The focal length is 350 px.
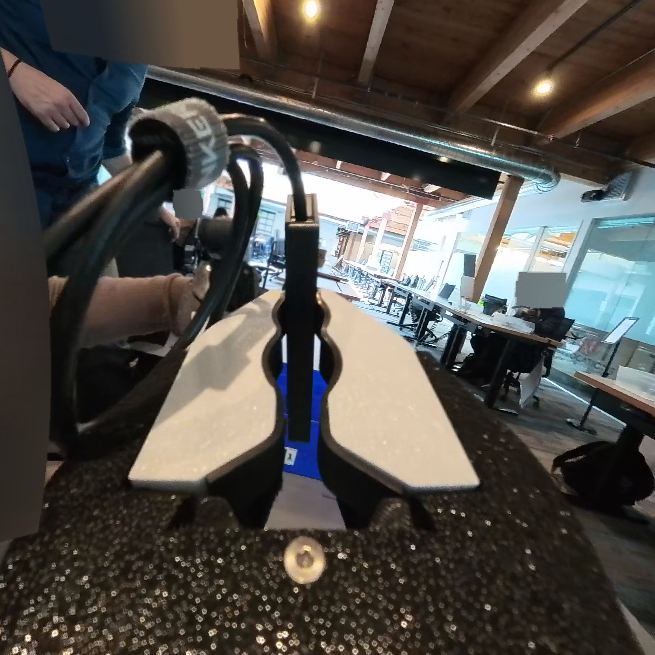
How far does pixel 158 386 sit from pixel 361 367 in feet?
0.165

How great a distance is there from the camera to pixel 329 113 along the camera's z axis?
4466mm

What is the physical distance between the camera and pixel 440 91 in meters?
4.702

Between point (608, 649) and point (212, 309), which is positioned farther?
point (212, 309)

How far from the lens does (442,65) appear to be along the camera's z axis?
4.128 meters

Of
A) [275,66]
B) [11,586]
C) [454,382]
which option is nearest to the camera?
[11,586]

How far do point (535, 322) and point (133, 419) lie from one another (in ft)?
12.642

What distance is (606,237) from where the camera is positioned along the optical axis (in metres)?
5.119

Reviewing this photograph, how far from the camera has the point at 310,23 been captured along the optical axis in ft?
12.478

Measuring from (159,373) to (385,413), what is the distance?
5.6 centimetres

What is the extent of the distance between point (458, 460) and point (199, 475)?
0.049 m

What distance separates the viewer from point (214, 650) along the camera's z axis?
42 millimetres

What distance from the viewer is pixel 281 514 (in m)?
0.463

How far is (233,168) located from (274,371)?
57 mm

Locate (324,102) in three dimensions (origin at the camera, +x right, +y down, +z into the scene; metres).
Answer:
(-0.062, -2.963, 4.516)

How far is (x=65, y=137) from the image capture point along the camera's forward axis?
799mm

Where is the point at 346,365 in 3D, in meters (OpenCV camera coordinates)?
(0.004, 0.010, 0.091)

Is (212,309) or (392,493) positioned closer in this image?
(392,493)

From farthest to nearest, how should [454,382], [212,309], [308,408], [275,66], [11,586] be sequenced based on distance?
1. [275,66]
2. [308,408]
3. [212,309]
4. [454,382]
5. [11,586]

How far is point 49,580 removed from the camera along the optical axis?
4.8 centimetres

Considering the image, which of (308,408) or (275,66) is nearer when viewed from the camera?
(308,408)

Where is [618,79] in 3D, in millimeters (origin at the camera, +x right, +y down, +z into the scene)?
(2841, -2444, 3612)

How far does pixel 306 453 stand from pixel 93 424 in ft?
1.642
